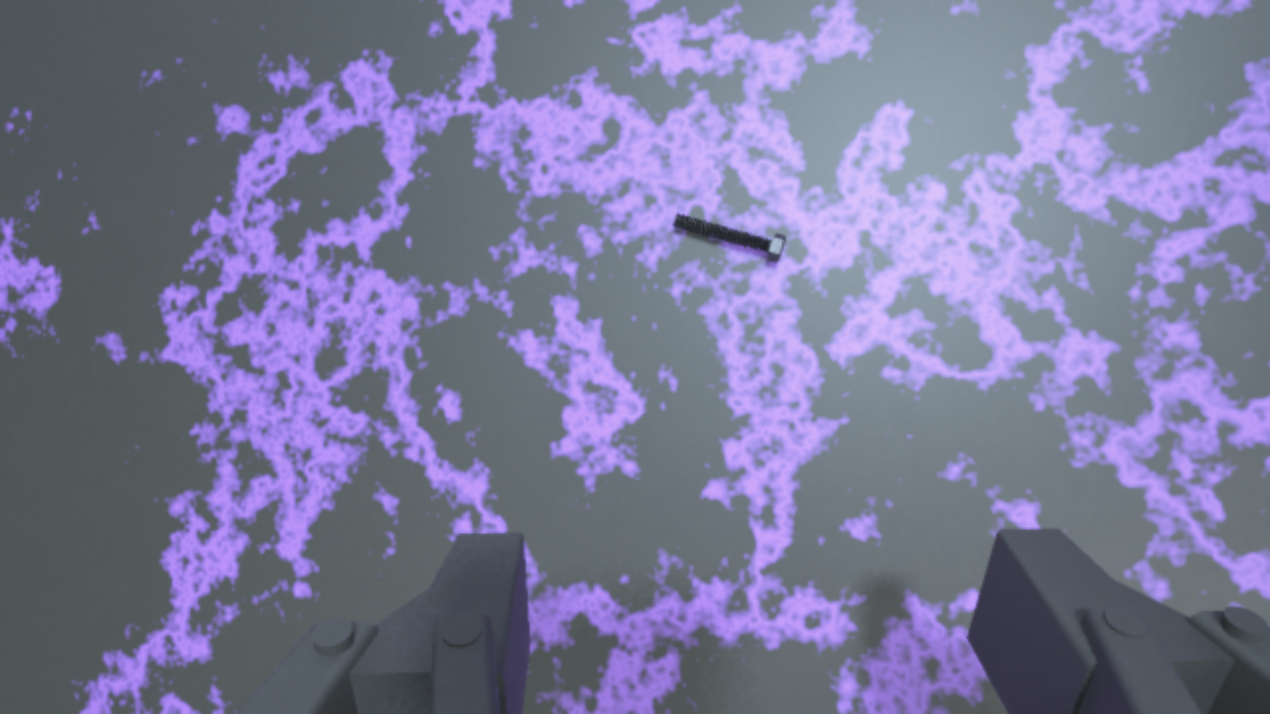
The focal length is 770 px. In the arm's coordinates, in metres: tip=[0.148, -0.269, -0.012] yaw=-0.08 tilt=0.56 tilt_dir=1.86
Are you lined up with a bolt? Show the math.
Bolt: at (733, 237)
Spot straight below the gripper: (766, 515)
Offset right in the picture ~ -0.007 m
Offset up in the picture ~ 0.070 m
Picture right, in the arm's axes = (cos(yaw), sin(yaw)) = (cos(-0.08), sin(-0.08)) = (0.997, -0.080)
Picture up, in the arm's axes = (-sin(yaw), cos(yaw)) = (0.080, 0.997)
Move = offset right * picture right + offset up * picture up = -0.007 * (0.997, -0.080) + 0.070 * (0.080, 0.997) = (-0.001, 0.070) m
New position = tip + move = (0.148, -0.269) + (-0.001, 0.070) = (0.147, -0.199) m
Distance to move = sqrt((-0.001)**2 + 0.070**2) = 0.070 m
Lined up (within 0.02 m)? 0.070 >= 0.02, so no
